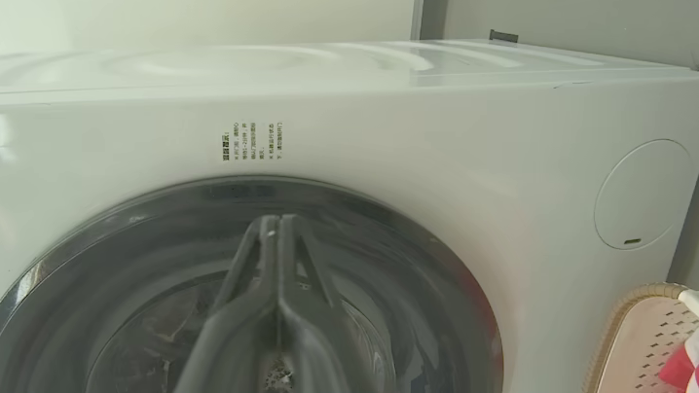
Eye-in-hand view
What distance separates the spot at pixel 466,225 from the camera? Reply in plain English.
Somewhere near 43.8 cm.
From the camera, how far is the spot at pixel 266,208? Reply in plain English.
Depth: 36.4 cm.
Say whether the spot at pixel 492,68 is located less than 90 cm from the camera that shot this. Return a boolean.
True
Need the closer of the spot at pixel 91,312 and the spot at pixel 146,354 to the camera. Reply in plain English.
The nearer one is the spot at pixel 91,312.
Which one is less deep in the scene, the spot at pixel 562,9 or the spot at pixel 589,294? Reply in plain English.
The spot at pixel 589,294 is closer.
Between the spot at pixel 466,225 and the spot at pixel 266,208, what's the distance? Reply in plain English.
roughly 18.4 cm
